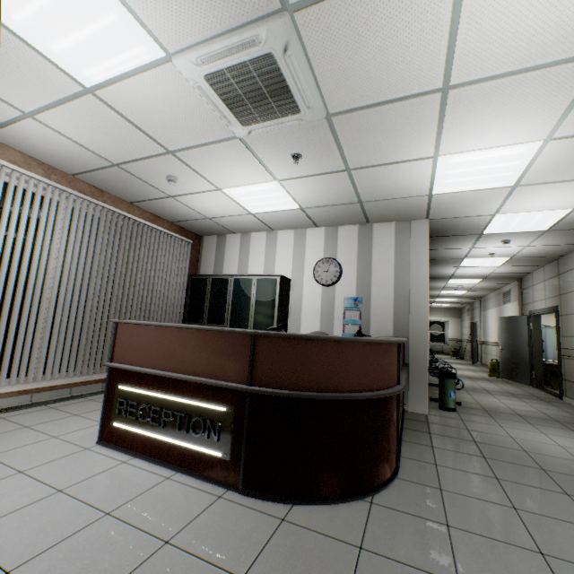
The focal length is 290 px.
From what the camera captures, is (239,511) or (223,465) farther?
(223,465)

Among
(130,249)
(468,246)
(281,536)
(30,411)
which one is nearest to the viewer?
(281,536)

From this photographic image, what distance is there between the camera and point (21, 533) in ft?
5.32

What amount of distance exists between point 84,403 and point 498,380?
10.8 meters

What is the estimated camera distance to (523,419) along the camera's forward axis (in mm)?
4742

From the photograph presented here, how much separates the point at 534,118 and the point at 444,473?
3.38m

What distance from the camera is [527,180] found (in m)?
3.64

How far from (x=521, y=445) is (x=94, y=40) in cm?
595

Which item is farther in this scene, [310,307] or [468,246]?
[468,246]

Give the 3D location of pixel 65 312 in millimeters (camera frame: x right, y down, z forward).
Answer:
(-3263, 376, 4219)

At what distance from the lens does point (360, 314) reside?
5.30 meters

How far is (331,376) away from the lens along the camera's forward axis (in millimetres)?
2205

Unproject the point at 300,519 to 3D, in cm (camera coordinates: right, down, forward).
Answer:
(9, 154, 190)

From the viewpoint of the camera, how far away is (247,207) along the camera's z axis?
511 centimetres

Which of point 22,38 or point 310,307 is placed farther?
point 310,307

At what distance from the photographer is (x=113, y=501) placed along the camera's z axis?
195cm

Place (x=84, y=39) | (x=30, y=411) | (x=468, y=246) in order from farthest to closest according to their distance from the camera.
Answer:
(x=468, y=246) → (x=30, y=411) → (x=84, y=39)

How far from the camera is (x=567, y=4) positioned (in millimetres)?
1731

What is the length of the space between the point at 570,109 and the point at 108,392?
16.4ft

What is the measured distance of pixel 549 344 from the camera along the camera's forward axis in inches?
397

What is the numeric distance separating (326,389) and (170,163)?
346 centimetres

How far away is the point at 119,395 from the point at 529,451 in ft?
15.0

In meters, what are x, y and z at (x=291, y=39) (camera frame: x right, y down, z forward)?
(0.03, -1.74, 2.02)
